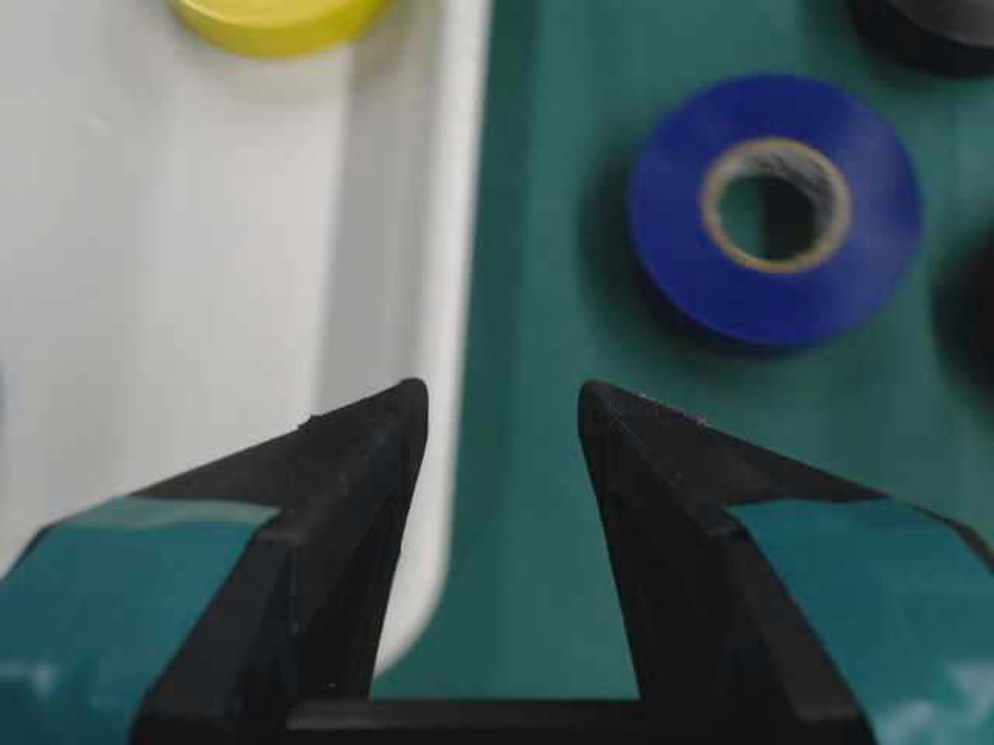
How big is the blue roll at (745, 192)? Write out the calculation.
True size ≈ 7.3 cm
Edges: (652, 136), (896, 282)
Size in pixels = √((896 − 652)² + (282 − 136)²) = 284 px
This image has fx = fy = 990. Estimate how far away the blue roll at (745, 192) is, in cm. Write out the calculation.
Depth = focal length × true size / size in pixels = 990 × 7.3 / 284 = 25.4 cm
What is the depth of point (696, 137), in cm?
26.1
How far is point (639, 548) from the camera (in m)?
0.132
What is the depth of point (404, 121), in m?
0.281
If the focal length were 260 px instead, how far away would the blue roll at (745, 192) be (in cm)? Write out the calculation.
Depth = focal length × true size / size in pixels = 260 × 7.3 / 284 = 6.7 cm
